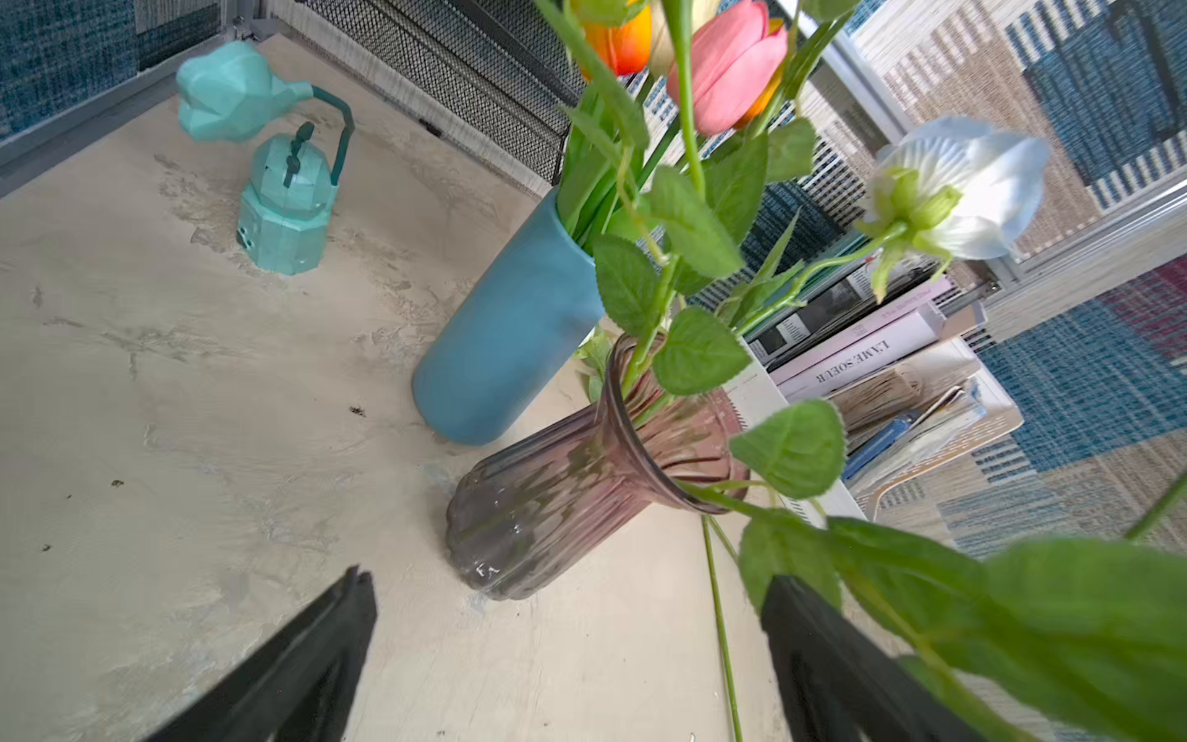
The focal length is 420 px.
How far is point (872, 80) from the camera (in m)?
0.541
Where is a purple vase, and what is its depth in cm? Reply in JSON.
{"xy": [558, 490], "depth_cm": 23.5}
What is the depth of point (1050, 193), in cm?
65.1
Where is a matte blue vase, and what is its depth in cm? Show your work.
Pixel: (529, 313)
Opposite edges: (472, 292), (562, 364)
Apparent size = √((562 - 472)² + (364 - 292)²) = 115 px
Physical size ≈ 7.8 cm
Depth = focal length × physical size / apparent size = 420 × 7.8 / 115 = 28.5 cm
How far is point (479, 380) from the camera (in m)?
0.303
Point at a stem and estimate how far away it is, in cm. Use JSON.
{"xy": [723, 642], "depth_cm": 42.1}
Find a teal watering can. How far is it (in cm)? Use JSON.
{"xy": [232, 91], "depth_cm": 18.8}
